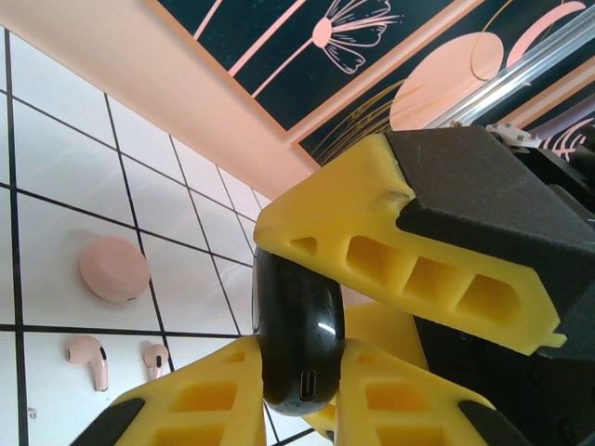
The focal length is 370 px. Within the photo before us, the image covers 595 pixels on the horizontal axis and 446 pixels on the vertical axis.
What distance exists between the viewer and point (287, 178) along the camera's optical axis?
75.1 cm

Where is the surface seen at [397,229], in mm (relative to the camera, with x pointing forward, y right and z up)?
(70, 19, -1)

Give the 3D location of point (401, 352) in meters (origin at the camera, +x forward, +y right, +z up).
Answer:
(0.127, 0.037, -0.044)

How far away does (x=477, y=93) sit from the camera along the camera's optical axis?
2.535ft

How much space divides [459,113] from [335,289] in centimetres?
82.0

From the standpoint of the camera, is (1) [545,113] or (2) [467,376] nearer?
(2) [467,376]

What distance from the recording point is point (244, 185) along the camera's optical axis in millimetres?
645

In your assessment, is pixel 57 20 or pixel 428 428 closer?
pixel 428 428

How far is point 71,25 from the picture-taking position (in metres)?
0.380

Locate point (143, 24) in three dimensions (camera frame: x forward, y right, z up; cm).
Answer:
(41.0, -17.1, 22.6)

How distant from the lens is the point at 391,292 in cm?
7.8

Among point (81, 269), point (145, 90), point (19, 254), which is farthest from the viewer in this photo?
point (145, 90)

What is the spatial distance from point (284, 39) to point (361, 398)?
0.519 m

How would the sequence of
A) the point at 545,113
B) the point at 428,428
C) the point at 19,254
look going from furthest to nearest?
the point at 545,113 > the point at 19,254 > the point at 428,428

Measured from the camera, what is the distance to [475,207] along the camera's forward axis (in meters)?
0.066

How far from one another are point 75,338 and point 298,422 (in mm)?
229

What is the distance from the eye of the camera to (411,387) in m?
0.069

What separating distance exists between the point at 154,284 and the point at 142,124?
0.242 meters

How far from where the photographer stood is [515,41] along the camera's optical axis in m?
0.701

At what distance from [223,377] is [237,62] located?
19.59 inches

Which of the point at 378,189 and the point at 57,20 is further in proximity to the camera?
the point at 57,20

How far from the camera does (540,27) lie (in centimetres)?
69.8

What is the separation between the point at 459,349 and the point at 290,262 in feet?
0.263
